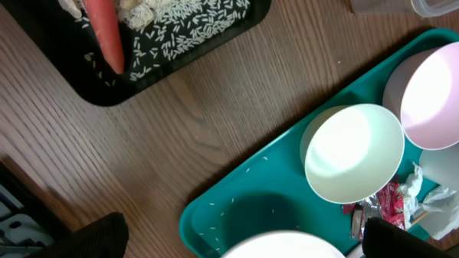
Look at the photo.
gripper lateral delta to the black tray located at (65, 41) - left by 16 centimetres
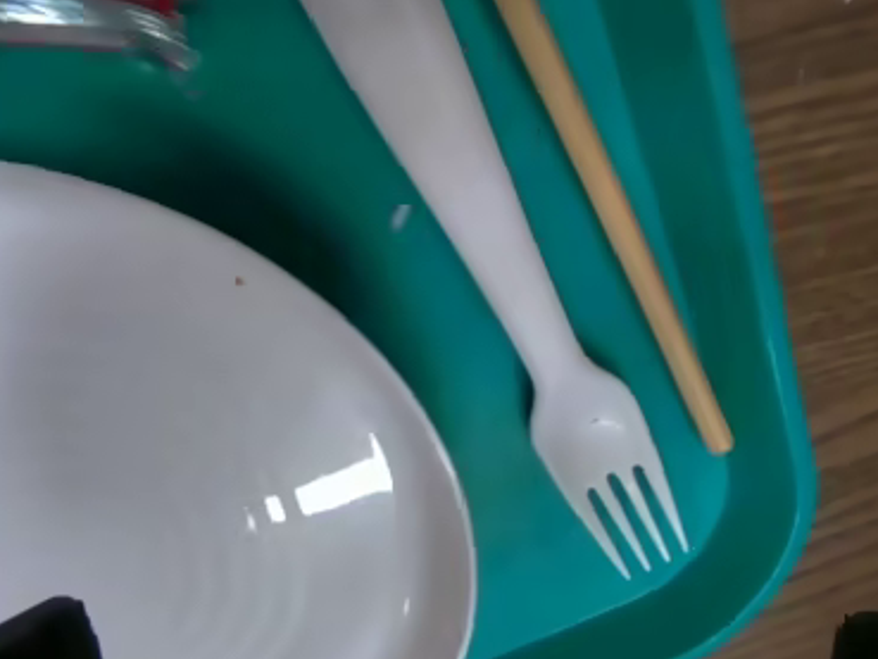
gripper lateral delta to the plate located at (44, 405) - left by 9 centimetres
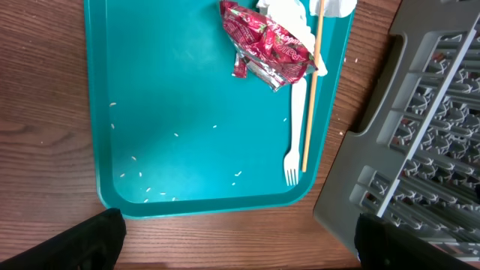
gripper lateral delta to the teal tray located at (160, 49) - left by 9 centimetres
